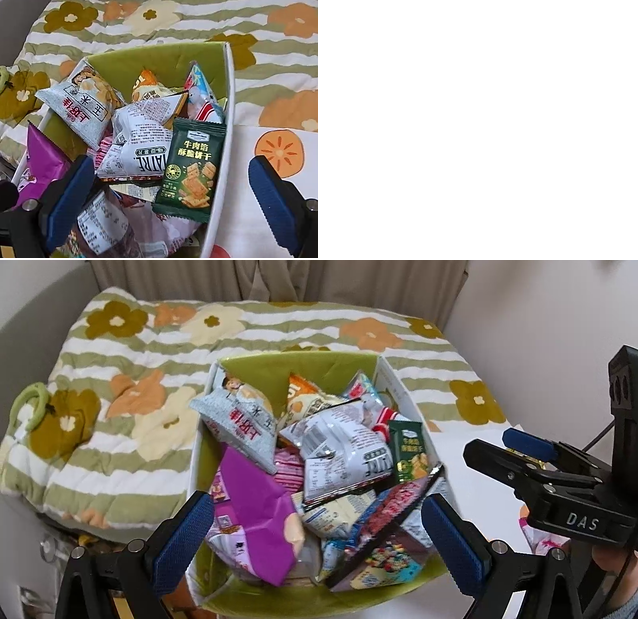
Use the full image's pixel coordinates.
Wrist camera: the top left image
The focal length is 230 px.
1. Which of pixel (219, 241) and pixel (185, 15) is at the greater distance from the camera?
Pixel (185, 15).
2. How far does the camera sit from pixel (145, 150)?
9 inches.
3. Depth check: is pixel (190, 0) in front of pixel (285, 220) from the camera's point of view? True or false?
False.
